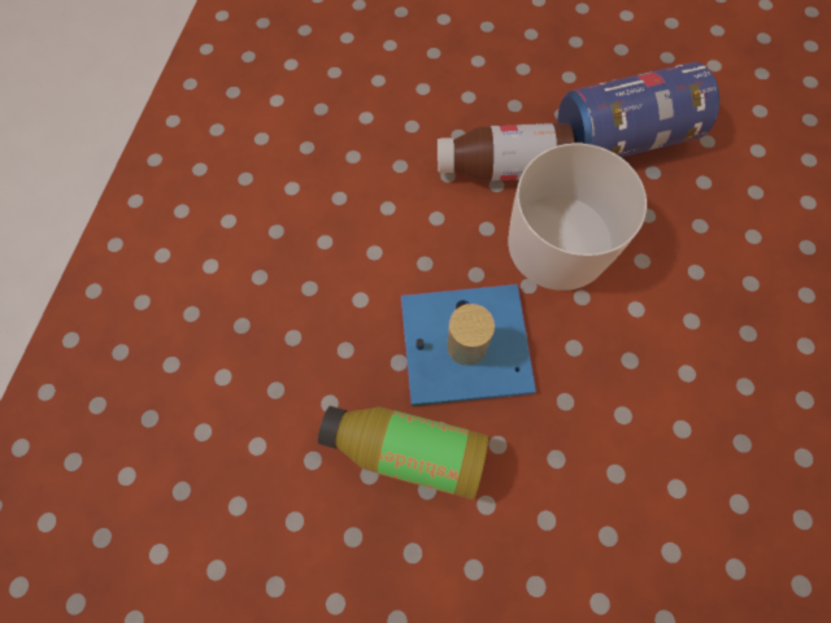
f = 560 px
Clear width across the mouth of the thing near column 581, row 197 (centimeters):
9.5
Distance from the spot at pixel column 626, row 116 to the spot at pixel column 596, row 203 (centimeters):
7.4
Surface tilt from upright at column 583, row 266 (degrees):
2
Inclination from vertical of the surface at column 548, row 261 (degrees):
2
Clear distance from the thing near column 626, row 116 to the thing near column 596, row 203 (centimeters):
2.1
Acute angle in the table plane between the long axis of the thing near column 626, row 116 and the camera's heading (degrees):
79
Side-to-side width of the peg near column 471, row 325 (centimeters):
3.3
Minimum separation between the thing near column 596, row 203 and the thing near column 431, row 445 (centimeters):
13.9
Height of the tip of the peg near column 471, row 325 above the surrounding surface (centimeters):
5.6
